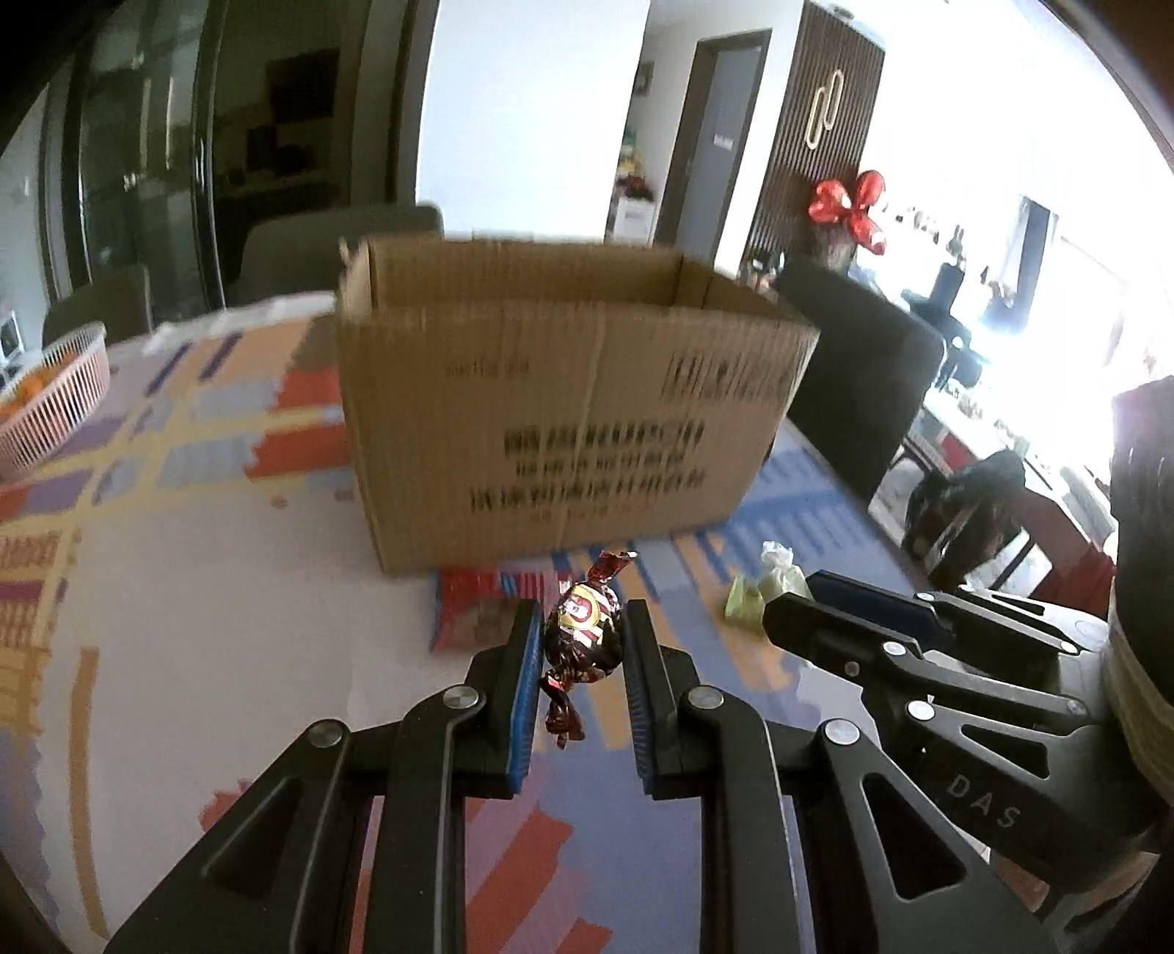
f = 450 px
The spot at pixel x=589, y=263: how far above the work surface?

~13.1cm.

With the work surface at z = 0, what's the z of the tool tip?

~9.8cm.

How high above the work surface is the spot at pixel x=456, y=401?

~11.5cm.

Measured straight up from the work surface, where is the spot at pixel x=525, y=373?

~12.5cm.

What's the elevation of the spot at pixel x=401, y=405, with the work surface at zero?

~11.5cm.

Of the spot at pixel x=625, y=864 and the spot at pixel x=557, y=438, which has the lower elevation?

The spot at pixel x=625, y=864.

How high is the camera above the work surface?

~21.3cm.

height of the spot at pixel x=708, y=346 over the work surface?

~13.8cm.

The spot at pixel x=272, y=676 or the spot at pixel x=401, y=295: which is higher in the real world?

The spot at pixel x=401, y=295.

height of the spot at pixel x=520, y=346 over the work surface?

~13.7cm.

